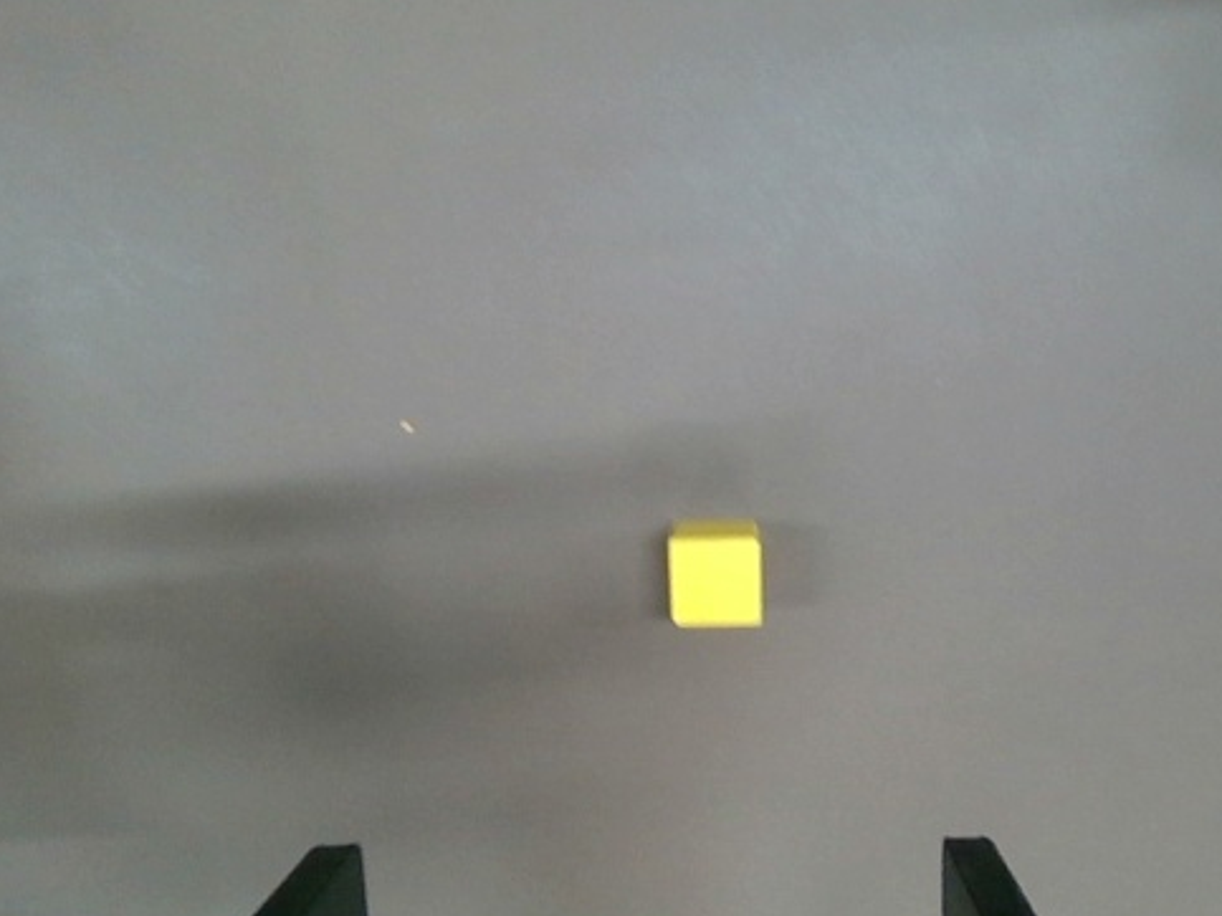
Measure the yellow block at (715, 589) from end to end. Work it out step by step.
Actual size ≈ 5.9 cm
Edges: (715, 522), (715, 626)
Size in the image = 626 - 522 = 104 px
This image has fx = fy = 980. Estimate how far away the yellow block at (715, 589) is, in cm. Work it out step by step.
Depth = focal length * actual size / size in the image = 980 * 5.9 / 104 = 55.6 cm
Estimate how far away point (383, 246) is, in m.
0.557
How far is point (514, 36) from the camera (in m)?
0.534
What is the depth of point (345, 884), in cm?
14.1
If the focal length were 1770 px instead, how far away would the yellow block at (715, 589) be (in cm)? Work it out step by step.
Depth = focal length * actual size / size in the image = 1770 * 5.9 / 104 = 100.4 cm
